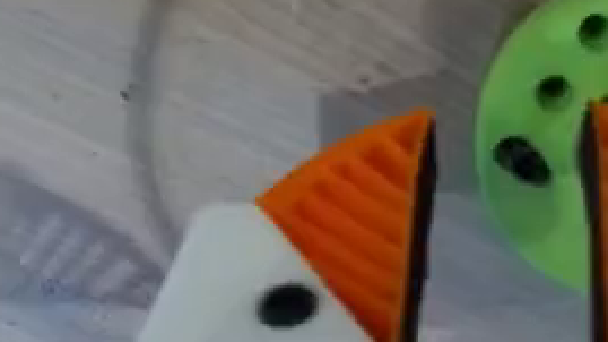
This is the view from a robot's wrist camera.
I want to know how far the surface at 493,198 is from the camera.
Answer:
219 millimeters
how far is it the surface at 493,198 to the surface at 507,311
Answer:
45 millimeters
What is the depth value of the surface at 84,75?
Answer:
244 millimeters
What's the camera's distance to the surface at 96,57?
Answer:
241 millimeters
Would you say the surface at 12,236 or the surface at 410,10 is farther from the camera?
Answer:
The surface at 12,236
Could you estimate how far the surface at 563,225 is from the camera?
Answer:
216 millimeters
Report the depth value at the surface at 507,311.
Answer:
246 millimeters
